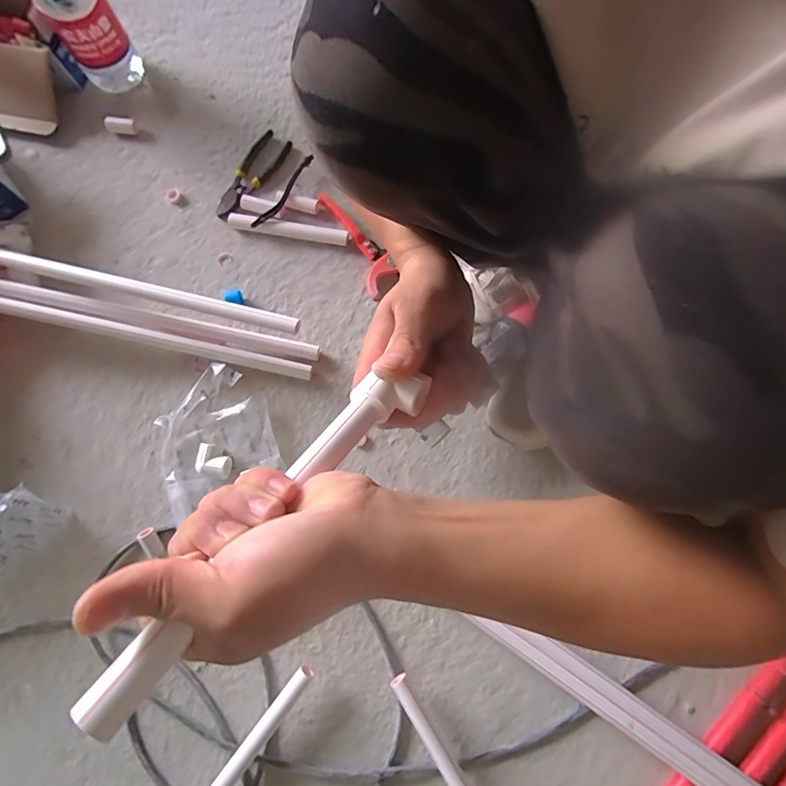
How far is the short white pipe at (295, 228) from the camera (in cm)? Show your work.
Edges: (226, 220), (349, 239)
True span across the line of sight: about 18.1 cm
Span in pixels = sqrt((349 - 226)^2 + (239 - 220)^2) = 124 px
Focal length: about 440 px
Distance from the camera = focal length * true span / span in pixels = 440 * 18.1 / 124 = 64.2 cm
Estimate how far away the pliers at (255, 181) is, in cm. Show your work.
Edges: (273, 132), (217, 216)
True span across the line of sight: about 15.4 cm
Span in pixels = sqrt((273 - 217)^2 + (216 - 132)^2) = 101 px
Distance from the camera = focal length * true span / span in pixels = 440 * 15.4 / 101 = 67.1 cm
